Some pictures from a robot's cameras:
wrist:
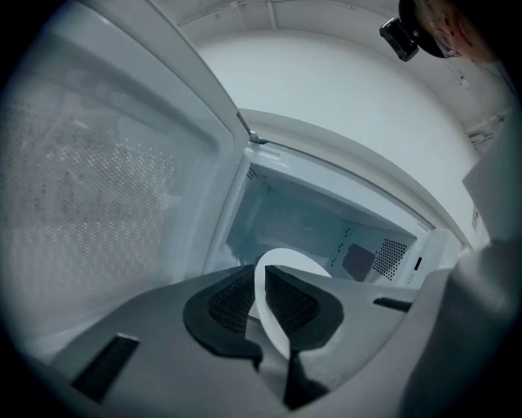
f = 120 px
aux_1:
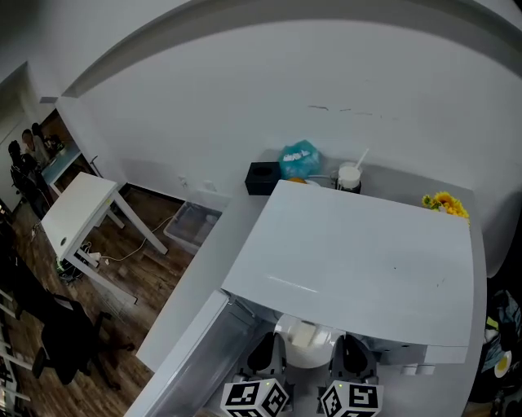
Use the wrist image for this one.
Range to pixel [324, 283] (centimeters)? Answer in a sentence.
The depth is 7.0 cm.

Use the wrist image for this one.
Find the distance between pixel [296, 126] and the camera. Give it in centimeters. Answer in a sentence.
Its depth is about 73.8 cm.

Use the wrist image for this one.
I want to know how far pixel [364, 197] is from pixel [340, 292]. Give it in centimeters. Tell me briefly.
About 11.4 cm apart.

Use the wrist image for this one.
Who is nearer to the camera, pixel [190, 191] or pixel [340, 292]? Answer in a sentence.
Pixel [340, 292] is in front.

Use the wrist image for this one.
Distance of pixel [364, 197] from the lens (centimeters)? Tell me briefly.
11.9 cm from the camera.

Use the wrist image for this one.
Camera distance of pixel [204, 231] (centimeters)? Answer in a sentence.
It's about 12.7 cm away.

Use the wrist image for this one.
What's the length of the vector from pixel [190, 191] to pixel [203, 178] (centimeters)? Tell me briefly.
Approximately 1.6 cm.

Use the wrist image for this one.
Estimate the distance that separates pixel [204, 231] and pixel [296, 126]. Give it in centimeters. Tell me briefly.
Around 90.2 cm.

